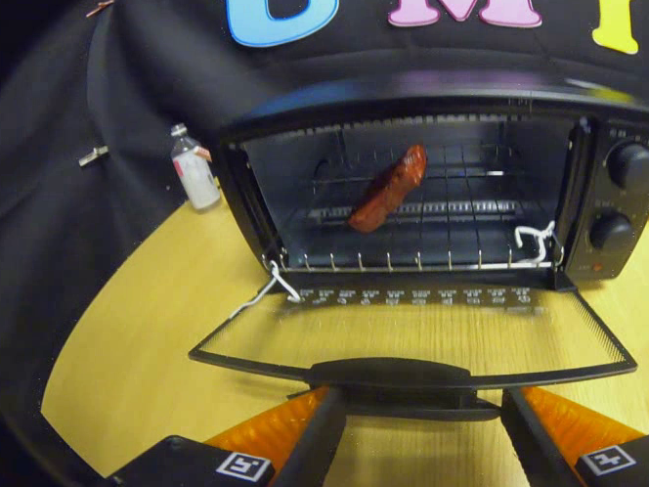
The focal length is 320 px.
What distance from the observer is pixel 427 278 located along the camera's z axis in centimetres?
25.5

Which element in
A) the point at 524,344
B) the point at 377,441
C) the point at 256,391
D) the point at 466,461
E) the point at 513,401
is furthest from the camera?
the point at 256,391

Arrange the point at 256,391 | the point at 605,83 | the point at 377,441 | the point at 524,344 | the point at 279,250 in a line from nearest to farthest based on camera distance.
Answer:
1. the point at 377,441
2. the point at 524,344
3. the point at 256,391
4. the point at 279,250
5. the point at 605,83

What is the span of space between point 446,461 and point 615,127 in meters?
0.273

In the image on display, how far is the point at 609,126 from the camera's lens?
0.129 meters

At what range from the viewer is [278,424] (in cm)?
10.7

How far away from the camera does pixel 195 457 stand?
0.236 ft

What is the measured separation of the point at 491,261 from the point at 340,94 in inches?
7.58

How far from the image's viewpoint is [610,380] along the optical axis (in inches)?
5.48

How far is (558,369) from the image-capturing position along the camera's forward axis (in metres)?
0.169

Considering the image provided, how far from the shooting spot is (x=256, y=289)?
34.6cm

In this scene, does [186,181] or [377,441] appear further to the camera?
[186,181]

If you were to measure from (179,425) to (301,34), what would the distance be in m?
0.839

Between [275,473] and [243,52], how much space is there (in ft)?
2.886

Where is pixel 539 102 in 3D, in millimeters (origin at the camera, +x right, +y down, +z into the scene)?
(120, -103, 143)

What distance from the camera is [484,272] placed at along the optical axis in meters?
0.234

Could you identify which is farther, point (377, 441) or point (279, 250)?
point (279, 250)

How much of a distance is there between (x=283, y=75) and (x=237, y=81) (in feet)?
0.415

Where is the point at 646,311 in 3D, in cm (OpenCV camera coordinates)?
(27.6, 6.8, 16.7)

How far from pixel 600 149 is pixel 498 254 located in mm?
132

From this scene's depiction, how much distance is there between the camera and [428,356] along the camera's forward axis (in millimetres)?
220

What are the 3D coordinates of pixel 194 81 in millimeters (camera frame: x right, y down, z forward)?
(-388, -483, 702)

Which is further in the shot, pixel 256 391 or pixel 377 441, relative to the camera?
pixel 256 391
